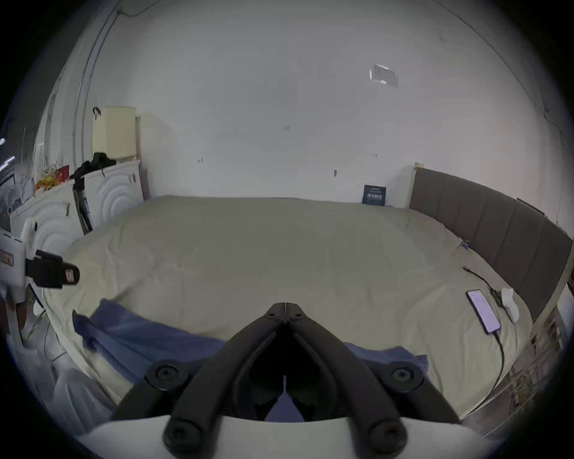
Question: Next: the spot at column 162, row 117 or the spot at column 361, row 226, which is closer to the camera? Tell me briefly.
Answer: The spot at column 361, row 226 is closer.

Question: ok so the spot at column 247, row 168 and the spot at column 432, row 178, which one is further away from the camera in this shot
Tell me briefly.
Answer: The spot at column 247, row 168 is the more distant one.

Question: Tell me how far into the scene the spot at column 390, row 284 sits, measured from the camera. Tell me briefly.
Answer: The spot at column 390, row 284 sits about 372 mm away.

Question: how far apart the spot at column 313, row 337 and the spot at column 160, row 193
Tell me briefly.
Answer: That's roughly 1677 mm.

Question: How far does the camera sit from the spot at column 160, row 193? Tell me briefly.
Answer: It's about 1239 mm away.

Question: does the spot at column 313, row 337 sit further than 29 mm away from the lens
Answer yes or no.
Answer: yes

